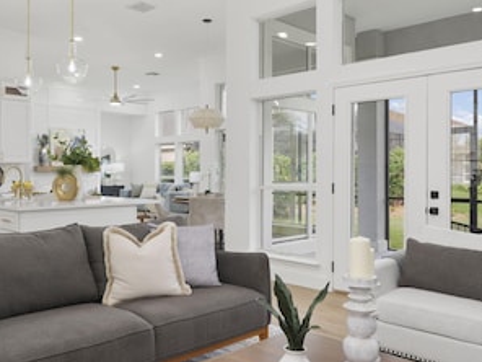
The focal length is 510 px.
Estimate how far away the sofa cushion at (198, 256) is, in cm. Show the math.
Edge pixels: (193, 225), (200, 287)
Actual size ≈ 39.5 cm
Apparent size = √((200 - 193)² + (287 - 225)²) = 62 px
Distance from the camera = focal length × actual size / apparent size = 510 × 39.5 / 62 = 324.9 cm
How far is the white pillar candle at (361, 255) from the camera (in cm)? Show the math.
Edge pixels: (361, 236), (361, 280)
Actual size ≈ 15.0 cm
Apparent size = 280 - 236 = 44 px
Distance from the camera = focal length × actual size / apparent size = 510 × 15.0 / 44 = 173.9 cm
